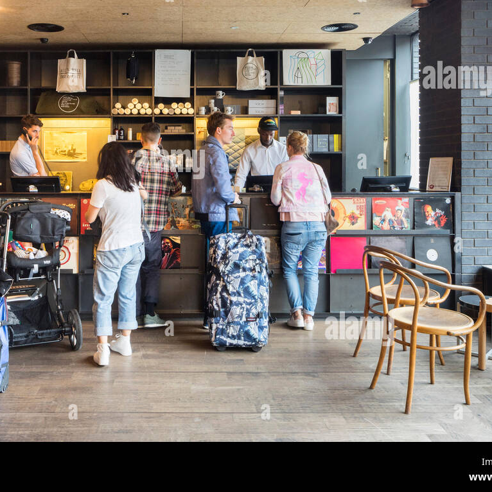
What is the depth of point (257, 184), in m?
5.06
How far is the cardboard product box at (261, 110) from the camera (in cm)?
763.7
